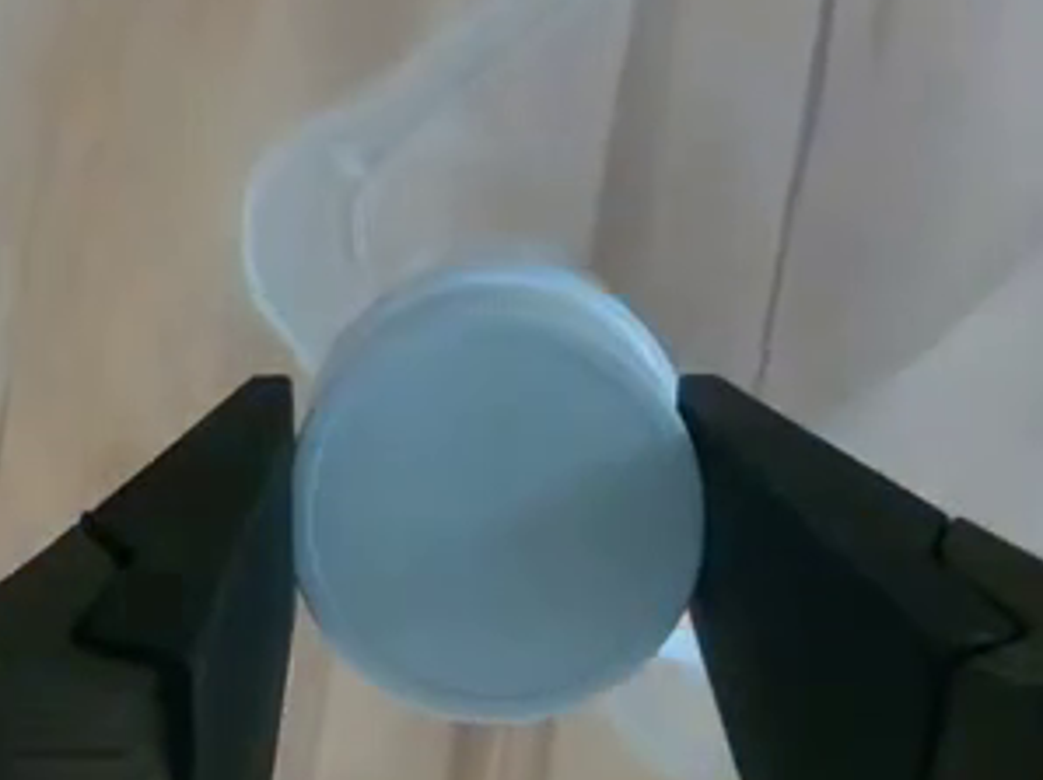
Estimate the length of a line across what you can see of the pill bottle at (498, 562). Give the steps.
Physical size ≈ 3.8 cm
Endpoints: (498, 267), (498, 722)
Apparent size = 722 − 267 = 455 px
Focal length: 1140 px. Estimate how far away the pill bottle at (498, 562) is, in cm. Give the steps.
Depth = focal length × physical size ÷ apparent size = 1140 × 3.8 ÷ 455 = 9.5 cm
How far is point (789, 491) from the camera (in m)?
0.081
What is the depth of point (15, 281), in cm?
27.3
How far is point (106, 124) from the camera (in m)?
0.271
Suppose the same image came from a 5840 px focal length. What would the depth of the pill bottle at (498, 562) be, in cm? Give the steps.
Depth = focal length × physical size ÷ apparent size = 5840 × 3.8 ÷ 455 = 48.8 cm
